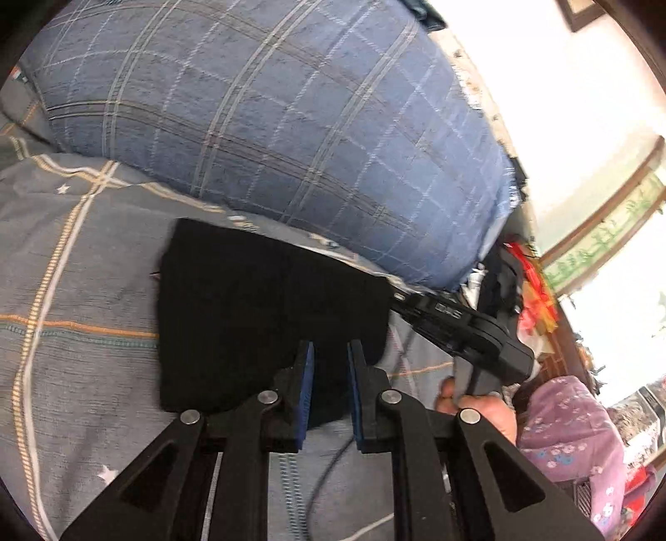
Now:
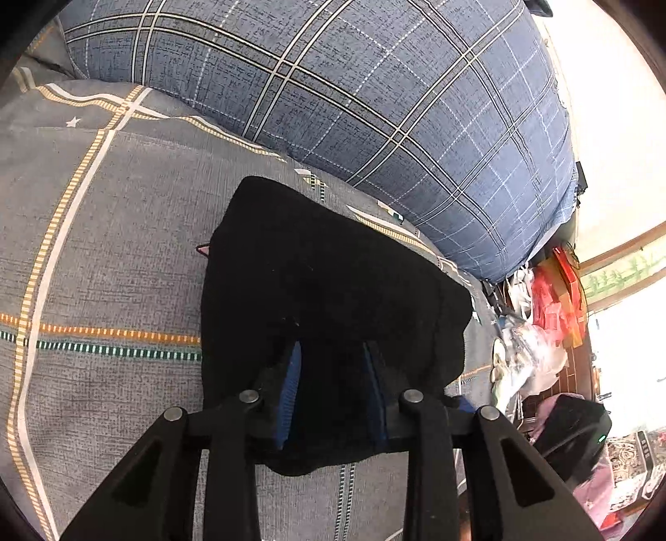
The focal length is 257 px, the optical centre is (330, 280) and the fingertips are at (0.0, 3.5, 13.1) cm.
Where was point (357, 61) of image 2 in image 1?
[265, 122]
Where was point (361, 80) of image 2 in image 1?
[271, 136]
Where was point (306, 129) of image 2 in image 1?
[237, 184]
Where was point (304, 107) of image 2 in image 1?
[232, 167]
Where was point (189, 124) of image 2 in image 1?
[146, 190]
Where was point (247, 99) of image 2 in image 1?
[190, 166]
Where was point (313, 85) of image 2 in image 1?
[235, 149]
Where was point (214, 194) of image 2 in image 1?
[165, 239]
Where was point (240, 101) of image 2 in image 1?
[185, 168]
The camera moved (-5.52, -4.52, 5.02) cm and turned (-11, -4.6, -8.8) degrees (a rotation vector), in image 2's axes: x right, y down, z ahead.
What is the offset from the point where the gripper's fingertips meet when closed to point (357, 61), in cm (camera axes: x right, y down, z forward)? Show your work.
Same point in image 1: (265, 122)
Lens distortion: too large to triangulate
Depth ~ 18.8 cm
Right of the camera ~ 2.7 cm
Down from the camera ~ -22.1 cm
Offset = (right, down, depth) - fingertips = (2.7, -22.1, 18.8) - (0.0, 3.5, 13.1) = (2.7, -25.6, 5.7) cm
Would closing now pinch that exact spot? no
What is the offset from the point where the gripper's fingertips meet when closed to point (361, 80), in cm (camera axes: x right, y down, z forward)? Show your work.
Same point in image 1: (271, 136)
Lens distortion: too large to triangulate
Depth ~ 20.7 cm
Right of the camera ~ 3.2 cm
Down from the camera ~ -20.9 cm
Offset = (right, down, depth) - fingertips = (3.2, -20.9, 20.7) - (0.0, 3.5, 13.1) = (3.2, -24.4, 7.6) cm
Would closing now pinch that exact spot? no
